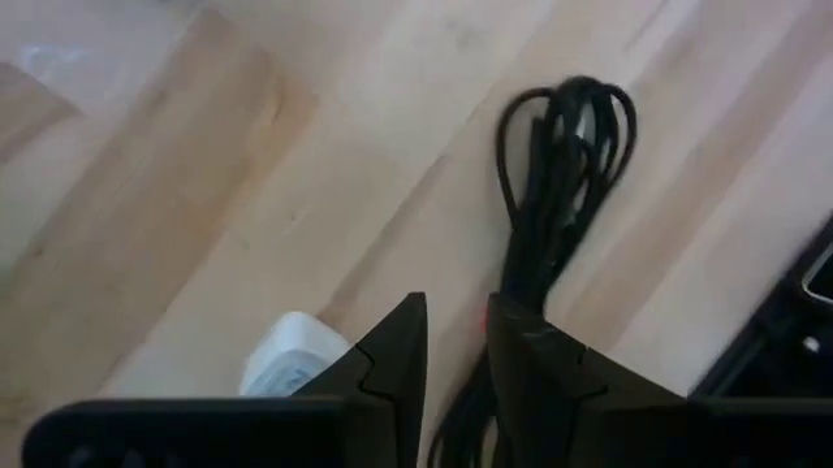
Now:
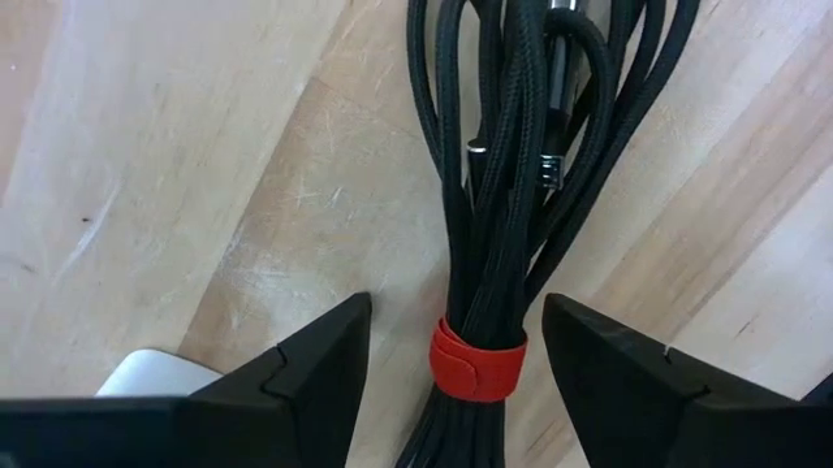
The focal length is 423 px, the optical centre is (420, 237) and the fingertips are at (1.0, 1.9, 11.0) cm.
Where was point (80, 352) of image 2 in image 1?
[264, 305]
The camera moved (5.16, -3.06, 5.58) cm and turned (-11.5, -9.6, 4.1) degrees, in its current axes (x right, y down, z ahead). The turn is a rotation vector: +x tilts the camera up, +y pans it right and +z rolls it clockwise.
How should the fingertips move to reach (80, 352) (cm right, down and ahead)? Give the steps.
In image 1: (264, 305)
Lens distortion: small
Without the rotation = (264, 305) rotated by (11.5, 9.6, -4.1) degrees = (344, 226)
Disparity in x = 344 − 80 = 264 px
Pixels from centre = 344 − 420 = -76 px
Depth = (focal length × move right − pixels from centre × move ahead) ÷ disparity = (423 × 5.16 − (-76) × 5.58) ÷ 264 = (2182.68 − (-424.08)) ÷ 264 = 2606.76 ÷ 264 = 9.9 cm
Right of the camera = (x − centre x) × depth ÷ focal length = (80 − 420) × 9.9 ÷ 423 = -8.0 cm
Down from the camera = (y − centre y) × depth ÷ focal length = (352 − 237) × 9.9 ÷ 423 = 2.7 cm
Offset = (right, down, depth) − fingertips = (-8.0, 2.7, 9.9) − (1.0, 1.9, 11.0) = (-9.0, 0.8, -1.1) cm
Is that point where the fingertips would close? no
